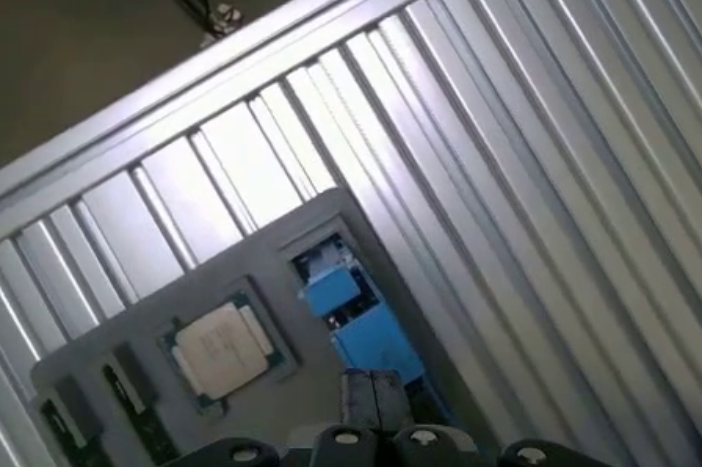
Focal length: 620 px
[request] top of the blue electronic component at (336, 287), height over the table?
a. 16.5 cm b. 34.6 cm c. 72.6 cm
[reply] a
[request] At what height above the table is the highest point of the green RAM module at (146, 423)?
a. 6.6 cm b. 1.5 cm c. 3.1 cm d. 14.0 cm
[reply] c
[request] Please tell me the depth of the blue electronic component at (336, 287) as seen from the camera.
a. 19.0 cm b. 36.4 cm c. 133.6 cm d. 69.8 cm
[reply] a
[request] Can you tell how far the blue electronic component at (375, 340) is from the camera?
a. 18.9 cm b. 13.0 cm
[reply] a
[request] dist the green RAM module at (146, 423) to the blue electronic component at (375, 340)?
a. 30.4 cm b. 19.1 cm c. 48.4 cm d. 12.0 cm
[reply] b
